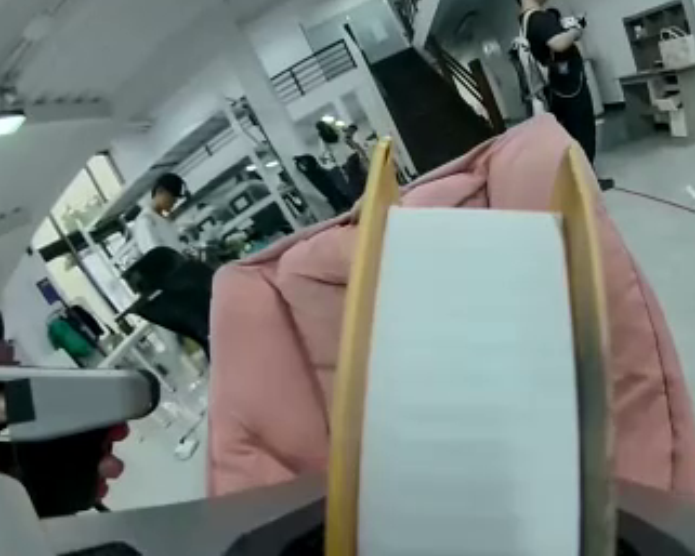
Q: Say the depth of point (421, 420). (Unit: inches)
A: 2.8
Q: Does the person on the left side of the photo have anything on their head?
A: Yes, a dark cap.
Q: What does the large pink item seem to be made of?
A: It seems to be made of soft, padded fabric.
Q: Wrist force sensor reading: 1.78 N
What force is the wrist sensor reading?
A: 1.78 N
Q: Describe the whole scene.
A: A pale, flat-faced object with yellowish sides fills the middle of the view, with a large pink padded item behind it. Beyond that is a tilted view of a bright, cluttered indoor workspace with stairs, railings and desks. One person is at the left and another stands at the upper right.
Q: How far away from the viewer does the spot @ (650, 340) sit (inches)?
A: 7.2
Q: Does point (165, 336) appear deeper in the image than point (577, 481)?
A: yes
